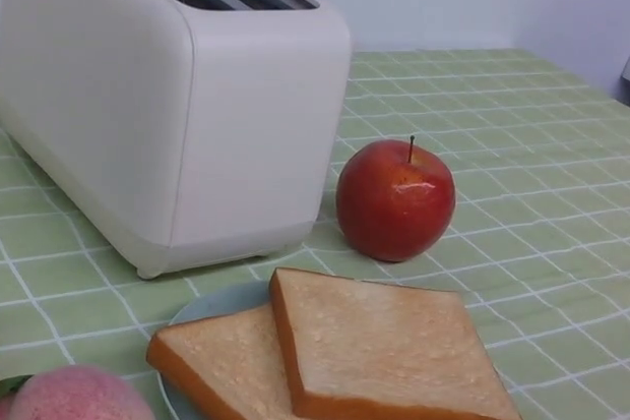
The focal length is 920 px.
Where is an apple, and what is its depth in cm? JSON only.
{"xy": [396, 190], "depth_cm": 59.3}
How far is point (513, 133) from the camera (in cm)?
90.3
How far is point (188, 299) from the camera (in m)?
0.548
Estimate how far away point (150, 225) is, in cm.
51.1
